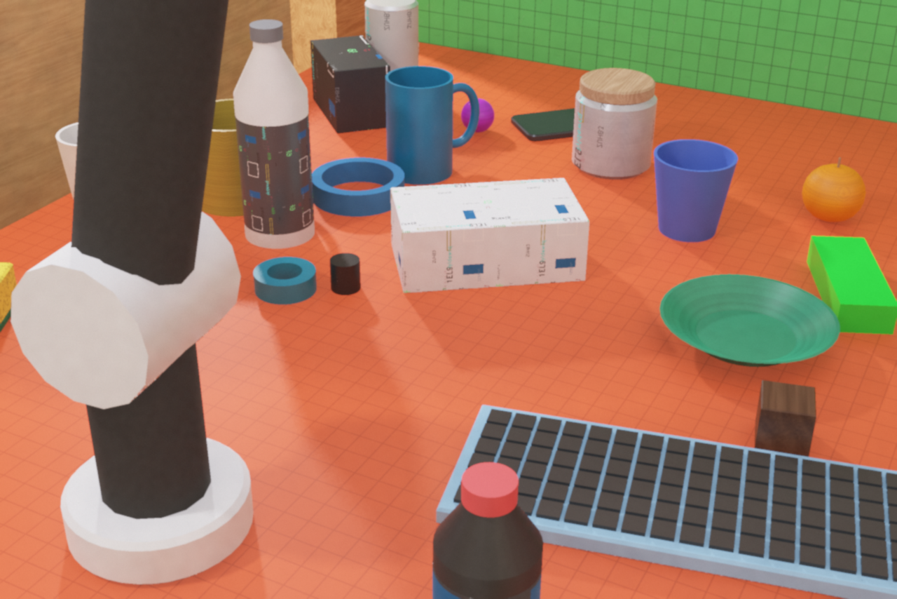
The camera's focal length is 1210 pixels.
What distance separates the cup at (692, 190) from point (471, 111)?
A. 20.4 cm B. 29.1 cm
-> B
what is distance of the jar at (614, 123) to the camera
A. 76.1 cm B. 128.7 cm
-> B
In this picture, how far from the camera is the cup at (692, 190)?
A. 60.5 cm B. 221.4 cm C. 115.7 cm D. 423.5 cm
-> C
